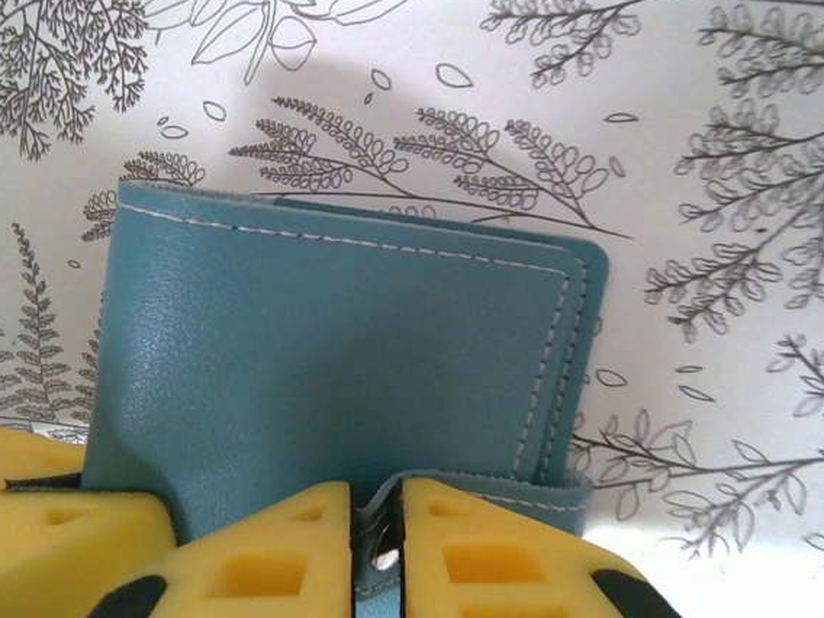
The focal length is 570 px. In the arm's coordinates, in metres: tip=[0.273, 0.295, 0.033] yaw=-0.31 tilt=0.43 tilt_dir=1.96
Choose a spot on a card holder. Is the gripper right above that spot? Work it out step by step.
Card holder: at (338, 364)
Spot straight below the gripper: (405, 458)
Offset right in the picture ≈ -0.005 m
Offset up in the picture ≈ 0.025 m
Picture right, in the arm's axes = (cos(yaw), sin(yaw)) = (cos(-0.31), sin(-0.31)) = (0.952, -0.305)
Picture up, in the arm's axes = (-sin(yaw), cos(yaw)) = (0.305, 0.952)
Move = offset right · picture right + offset up · picture up = -0.005 · (0.952, -0.305) + 0.025 · (0.305, 0.952) = (0.003, 0.025) m
New position = tip + move = (0.273, 0.295) + (0.003, 0.025) = (0.276, 0.320) m
Distance to move = √(0.003² + 0.025²) = 0.025 m
Lined up (within 0.02 m)? 0.025 ≥ 0.02, so no
